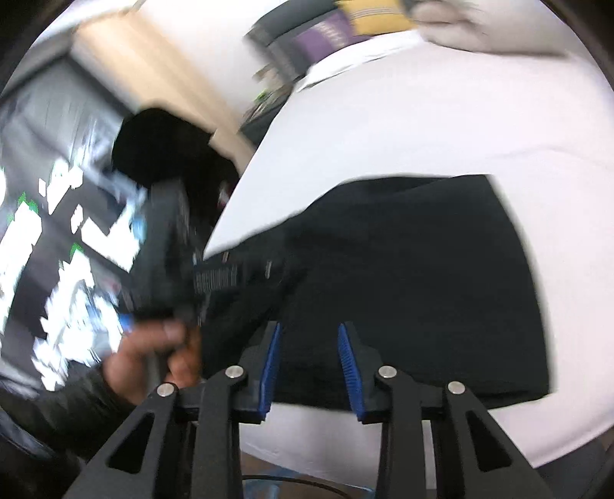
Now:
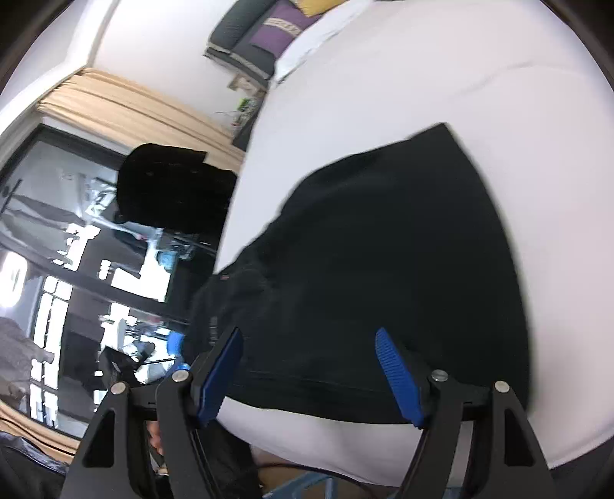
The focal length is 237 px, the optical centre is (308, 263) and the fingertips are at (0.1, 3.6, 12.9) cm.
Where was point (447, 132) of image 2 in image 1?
[487, 183]
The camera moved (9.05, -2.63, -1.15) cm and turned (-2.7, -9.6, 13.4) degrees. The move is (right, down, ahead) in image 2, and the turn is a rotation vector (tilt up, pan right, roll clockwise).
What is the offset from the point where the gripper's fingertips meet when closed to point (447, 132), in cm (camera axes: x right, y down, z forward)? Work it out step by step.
Same point in image 1: (487, 183)
Lens distortion: too large to triangulate
Depth ≈ 16.6 cm
Right of the camera ≈ 12.8 cm
Down from the camera ≈ -12.1 cm
From the fingertips = (right, down, depth) − fingertips = (12.8, -12.1, 16.6) − (0.1, 3.6, 12.9) = (12.7, -15.7, 3.7) cm
Between the fingers? no
